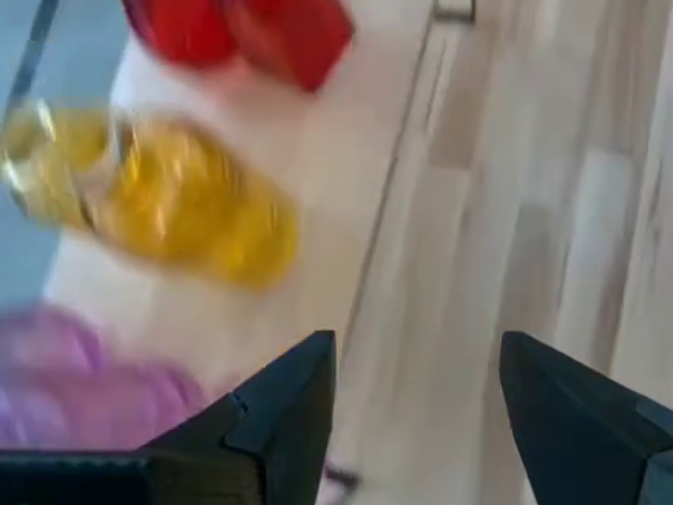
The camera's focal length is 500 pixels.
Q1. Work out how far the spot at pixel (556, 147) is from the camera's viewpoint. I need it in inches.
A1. ~15.6 in

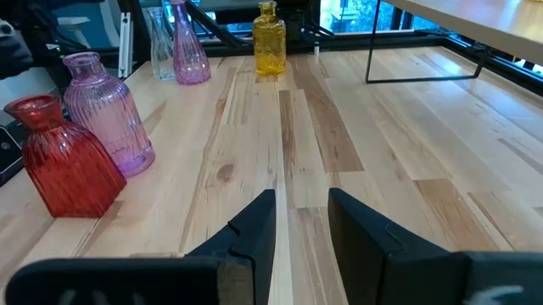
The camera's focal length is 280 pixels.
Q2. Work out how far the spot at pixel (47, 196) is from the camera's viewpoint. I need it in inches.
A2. ~9.8 in

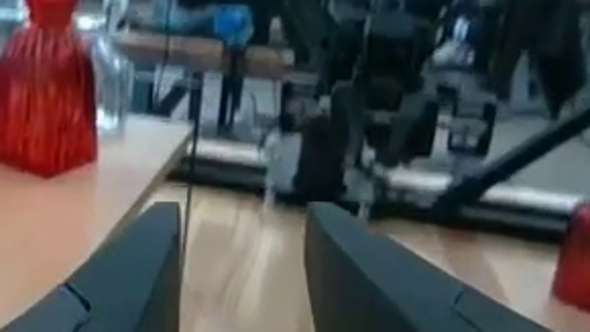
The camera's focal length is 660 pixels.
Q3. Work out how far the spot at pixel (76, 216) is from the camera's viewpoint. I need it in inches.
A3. ~12.9 in

